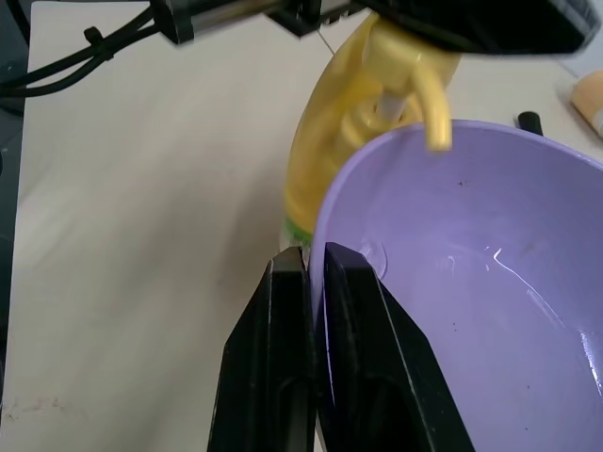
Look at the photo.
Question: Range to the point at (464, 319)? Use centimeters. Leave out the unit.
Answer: 13.2

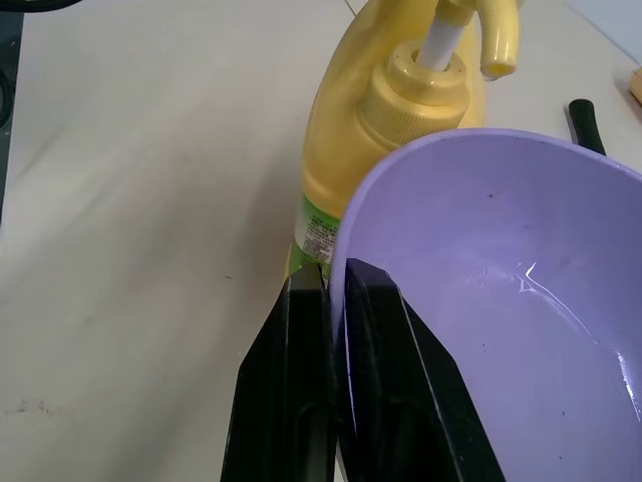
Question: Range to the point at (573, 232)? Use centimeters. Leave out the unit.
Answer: 13.7

